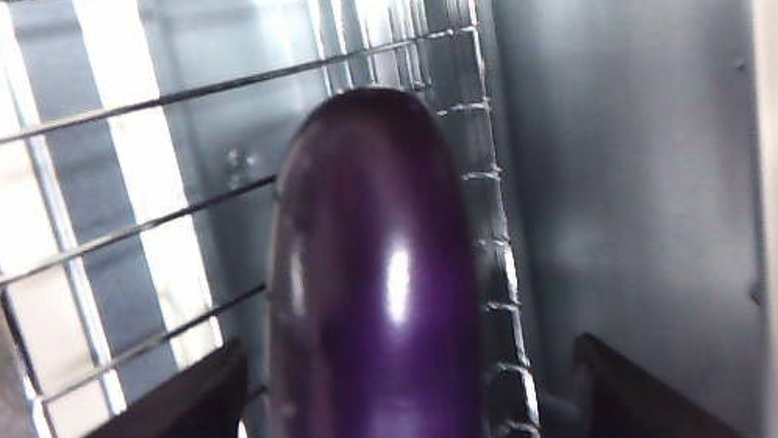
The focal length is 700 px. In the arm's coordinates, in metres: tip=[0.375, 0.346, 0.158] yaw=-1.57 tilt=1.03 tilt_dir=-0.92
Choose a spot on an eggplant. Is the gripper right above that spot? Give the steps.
Eggplant: pixel (374, 365)
Spot straight below the gripper: (414, 359)
Offset right in the image ~ -0.012 m
Offset up in the image ~ 0.000 m
Image right, in the arm's axes = (cos(yaw), sin(yaw)) = (cos(-1.57), sin(-1.57)) = (0.001, -1.000)
Image up, in the arm's axes = (-sin(yaw), cos(yaw)) = (1.000, 0.001)
Move = offset right * image right + offset up * image up = -0.012 * (0.001, -1.000) + 0.000 * (1.000, 0.001) = (0.000, 0.012) m
New position = tip + move = (0.375, 0.346) + (0.000, 0.012) = (0.375, 0.358) m
Length of the move = sqrt(0.000**2 + 0.012**2) = 0.012 m
Lined up (within 0.02 m)? 0.012 < 0.02, so yes
